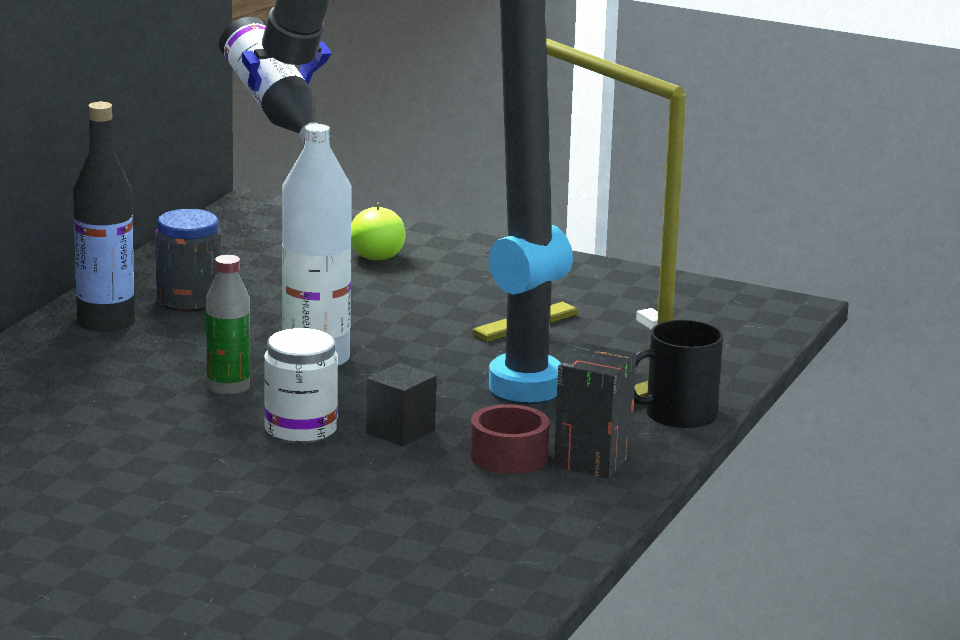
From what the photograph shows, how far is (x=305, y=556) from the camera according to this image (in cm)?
301.0

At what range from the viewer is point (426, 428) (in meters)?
3.31

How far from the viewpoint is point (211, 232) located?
3.62m

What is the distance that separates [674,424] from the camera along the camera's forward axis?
132.02 inches

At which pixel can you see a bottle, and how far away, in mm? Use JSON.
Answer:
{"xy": [276, 77], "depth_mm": 3599}

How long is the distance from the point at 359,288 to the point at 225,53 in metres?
0.37

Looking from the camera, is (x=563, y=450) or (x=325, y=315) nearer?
(x=563, y=450)

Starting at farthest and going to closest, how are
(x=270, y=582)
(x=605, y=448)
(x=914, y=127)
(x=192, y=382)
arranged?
(x=914, y=127) → (x=192, y=382) → (x=605, y=448) → (x=270, y=582)

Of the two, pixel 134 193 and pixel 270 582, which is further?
pixel 134 193

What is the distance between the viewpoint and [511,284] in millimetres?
3357

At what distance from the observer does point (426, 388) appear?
328.7 cm

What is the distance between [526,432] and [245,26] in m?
0.75

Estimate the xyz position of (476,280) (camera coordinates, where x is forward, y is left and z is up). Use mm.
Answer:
(3786, 5, 55)

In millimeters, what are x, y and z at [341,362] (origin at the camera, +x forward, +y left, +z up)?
(3503, 179, -55)

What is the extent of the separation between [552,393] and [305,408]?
13.31 inches

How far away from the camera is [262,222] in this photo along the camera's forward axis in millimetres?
3973

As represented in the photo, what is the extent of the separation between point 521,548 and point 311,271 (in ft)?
1.86

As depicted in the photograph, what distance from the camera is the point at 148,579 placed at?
2.95 meters
